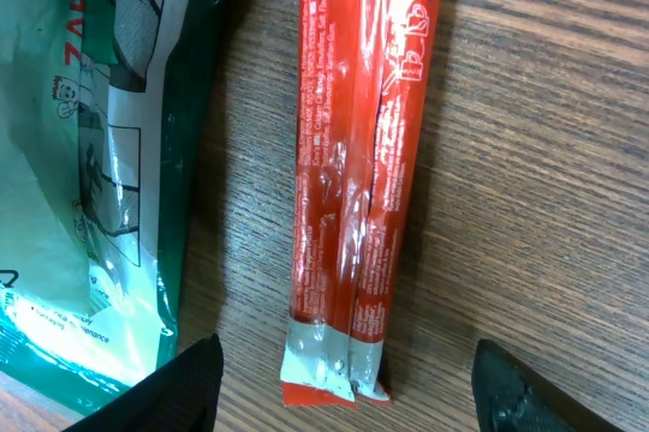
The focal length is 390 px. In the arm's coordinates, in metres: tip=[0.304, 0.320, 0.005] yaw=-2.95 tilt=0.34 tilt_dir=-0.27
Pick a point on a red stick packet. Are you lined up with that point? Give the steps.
Red stick packet: pixel (357, 180)
Going straight down, the gripper lands at: (348, 353)
Offset right in the image ≈ 0.001 m
Offset up in the image ≈ 0.044 m
Image right, in the arm's axes = (cos(yaw), sin(yaw)) = (cos(-2.95), sin(-2.95)) = (-0.982, -0.190)
Image up, in the arm's axes = (-sin(yaw), cos(yaw)) = (0.190, -0.982)
Move = offset right × image right + offset up × image up = 0.001 × (-0.982, -0.190) + 0.044 × (0.190, -0.982) = (0.007, -0.043) m
Target = tip + move = (0.304, 0.320) + (0.007, -0.043) = (0.311, 0.277) m
Length of the move = √(0.007² + (-0.043)²) = 0.044 m
Lined up (within 0.02 m)? 0.044 ≥ 0.02, so no
